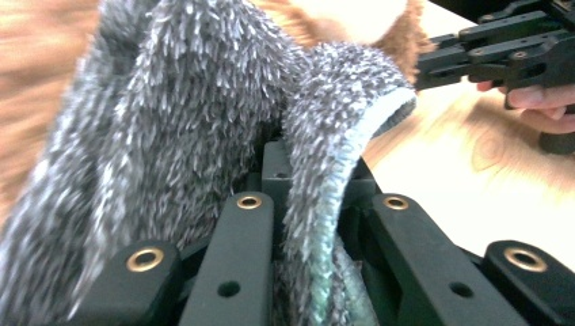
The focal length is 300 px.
What depth does the camera see pixel (273,60) at (millimeters)? Just the number.
104
Give me the depth of pixel (377,234). (Unit: millimeters) Just the number.
71
Looking at this photo, what's the depth of pixel (475,65) (millimeters)? Just the number.
183
Depth reading at pixel (437,48) (millimeters)? Just the number.
206
Tell me the distance between the camera and pixel (227,304). (Unit: millimeters) Just the number.
48
What's the depth of pixel (400,237) in this frame (millimeters)? Just the number.
64
